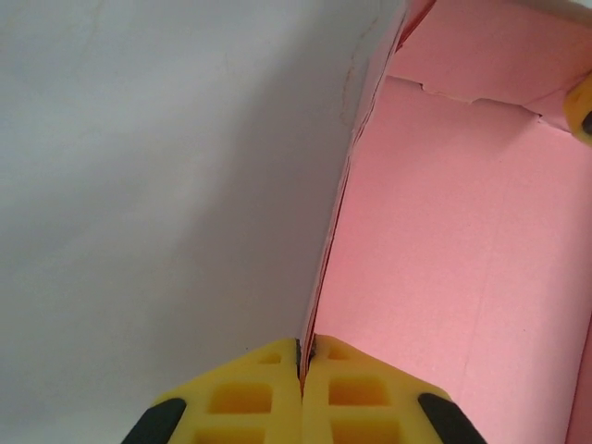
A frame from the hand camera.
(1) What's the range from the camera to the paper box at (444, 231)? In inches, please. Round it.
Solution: I'd estimate 5in.
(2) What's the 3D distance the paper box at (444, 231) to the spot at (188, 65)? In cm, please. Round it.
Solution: 10cm or so.
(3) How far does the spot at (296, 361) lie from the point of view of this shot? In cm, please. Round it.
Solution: Approximately 8cm.
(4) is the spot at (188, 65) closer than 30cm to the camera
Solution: yes
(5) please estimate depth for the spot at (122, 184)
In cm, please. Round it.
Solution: Maybe 11cm.
